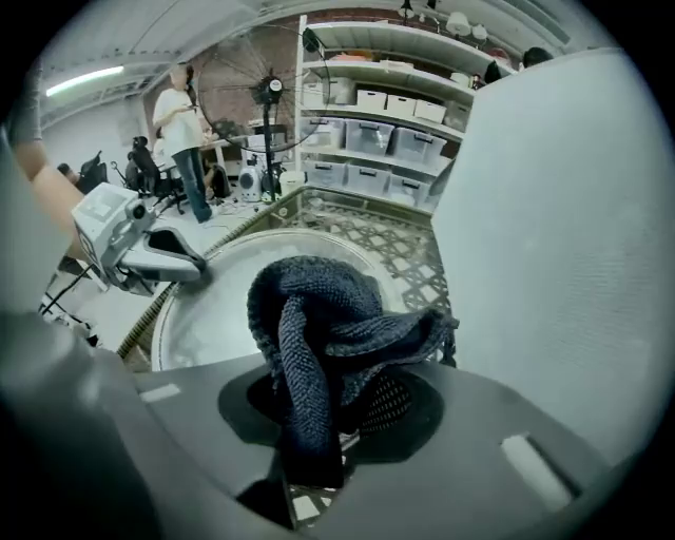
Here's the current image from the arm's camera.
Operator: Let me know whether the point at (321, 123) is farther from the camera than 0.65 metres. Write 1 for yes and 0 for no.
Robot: 1
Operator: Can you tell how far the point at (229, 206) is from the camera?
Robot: Around 1.66 metres
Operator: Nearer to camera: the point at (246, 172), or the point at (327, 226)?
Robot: The point at (327, 226)
